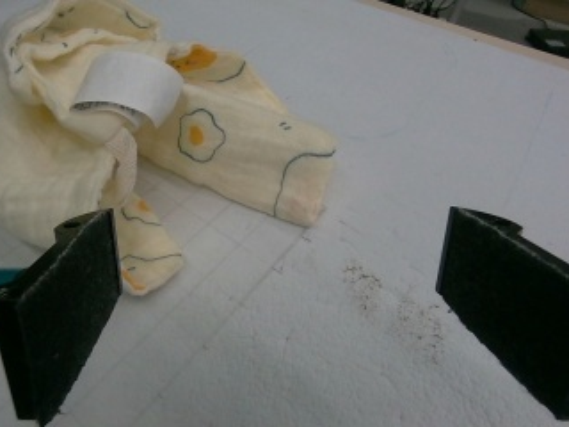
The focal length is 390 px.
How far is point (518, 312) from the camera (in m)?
0.072
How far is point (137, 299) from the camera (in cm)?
16.5
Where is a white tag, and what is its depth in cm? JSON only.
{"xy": [132, 84], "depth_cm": 15.8}
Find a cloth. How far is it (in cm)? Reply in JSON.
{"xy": [45, 166], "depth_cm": 16.9}
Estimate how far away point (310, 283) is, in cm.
17.3
